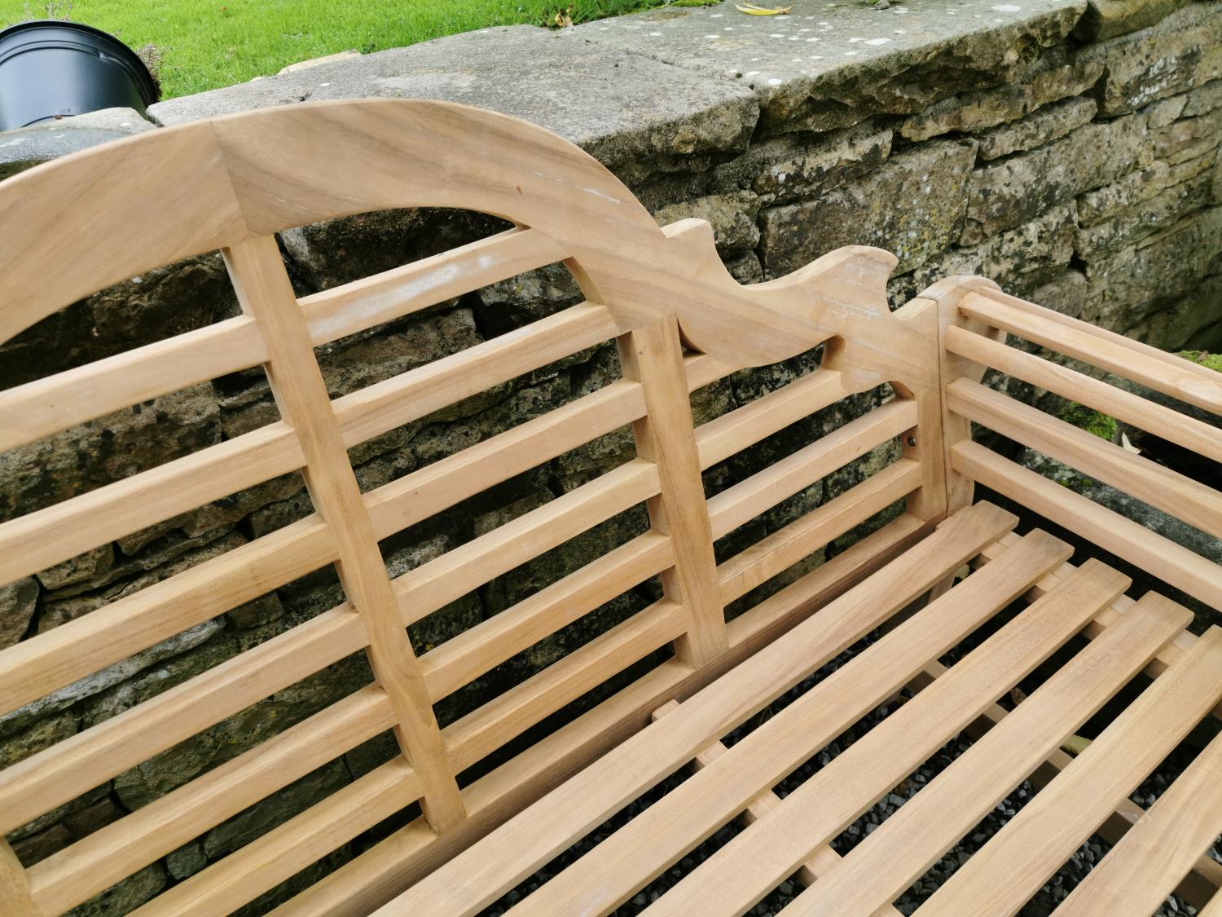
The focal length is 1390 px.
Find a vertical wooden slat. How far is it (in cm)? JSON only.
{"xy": [345, 515], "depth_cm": 113.4}
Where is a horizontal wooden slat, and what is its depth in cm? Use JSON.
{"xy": [471, 372], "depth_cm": 116.3}
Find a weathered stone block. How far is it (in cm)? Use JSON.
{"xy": [530, 94], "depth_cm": 144.8}
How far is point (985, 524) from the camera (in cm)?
154.9
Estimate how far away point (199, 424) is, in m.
1.240
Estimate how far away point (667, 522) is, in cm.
132.5
